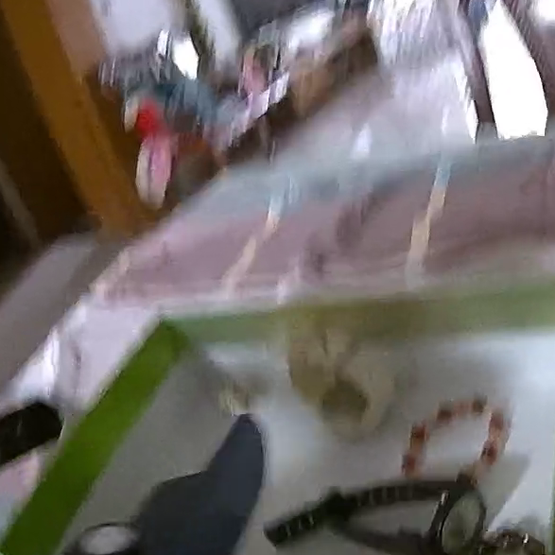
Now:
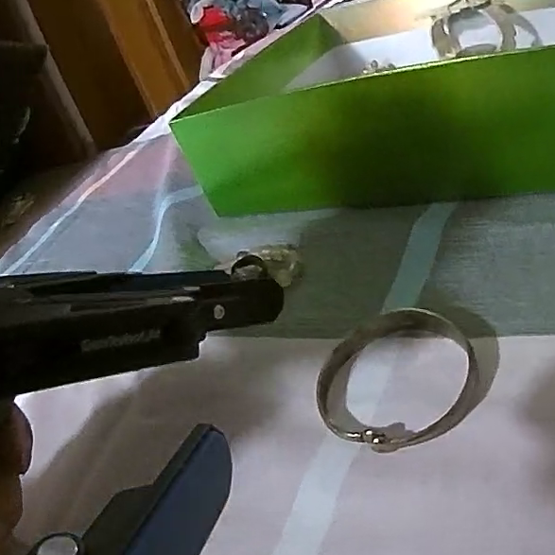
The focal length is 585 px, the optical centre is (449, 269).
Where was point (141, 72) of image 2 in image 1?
[78, 167]
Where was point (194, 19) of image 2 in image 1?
[128, 119]
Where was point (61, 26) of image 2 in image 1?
[0, 116]
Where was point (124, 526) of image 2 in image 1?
on the gripper
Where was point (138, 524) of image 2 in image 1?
on the gripper
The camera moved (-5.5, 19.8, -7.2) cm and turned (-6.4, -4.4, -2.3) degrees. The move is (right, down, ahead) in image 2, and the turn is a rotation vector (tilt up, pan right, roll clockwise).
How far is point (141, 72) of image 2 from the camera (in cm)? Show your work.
In image 1: (78, 167)
Lens distortion: too large to triangulate
Depth ~ 299.7 cm
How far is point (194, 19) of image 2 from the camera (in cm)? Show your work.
In image 1: (128, 119)
Lens distortion: too large to triangulate
Depth ~ 279.4 cm
